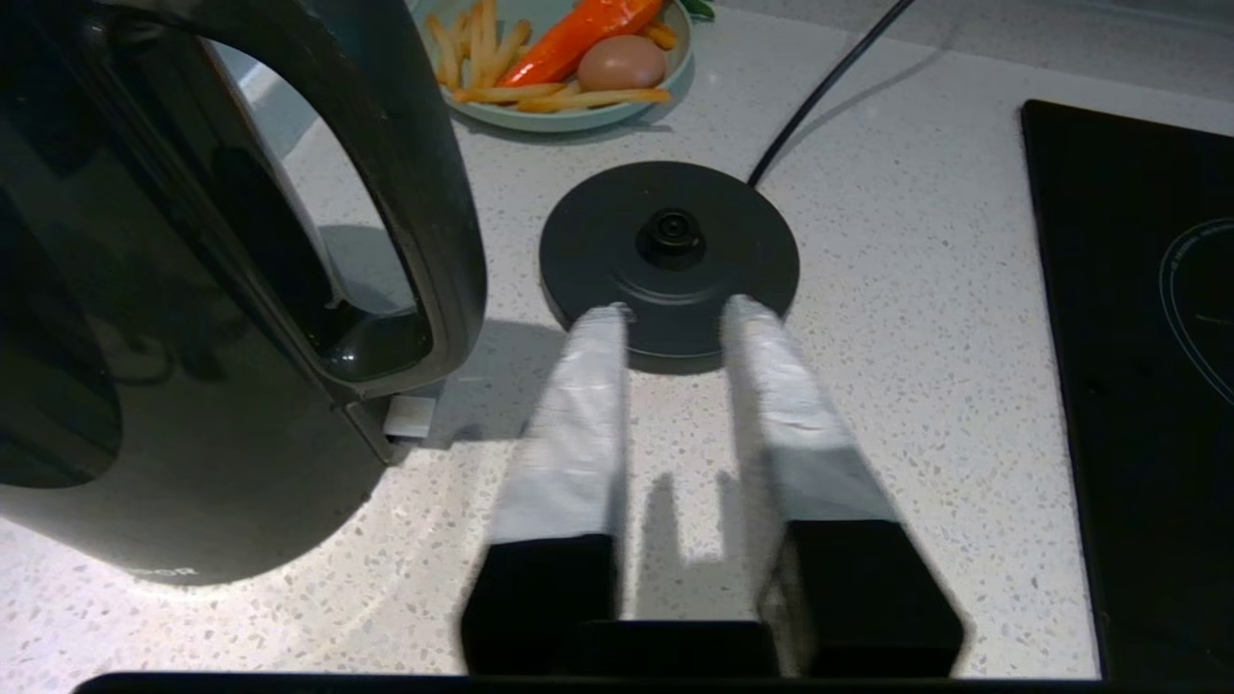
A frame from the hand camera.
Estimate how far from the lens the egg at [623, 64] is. 39.0 centimetres
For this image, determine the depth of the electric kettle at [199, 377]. 16.7 centimetres
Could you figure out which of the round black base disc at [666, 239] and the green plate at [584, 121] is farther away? the green plate
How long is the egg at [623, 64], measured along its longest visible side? 5.5 centimetres
